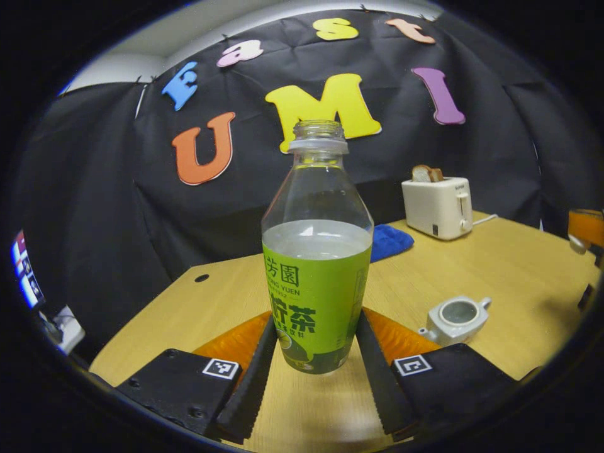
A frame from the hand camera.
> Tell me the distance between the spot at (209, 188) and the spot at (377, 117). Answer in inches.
25.1 in
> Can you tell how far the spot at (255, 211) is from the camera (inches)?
25.7 in
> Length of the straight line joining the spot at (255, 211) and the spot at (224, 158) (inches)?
9.7 in
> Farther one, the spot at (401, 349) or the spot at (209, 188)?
The spot at (209, 188)
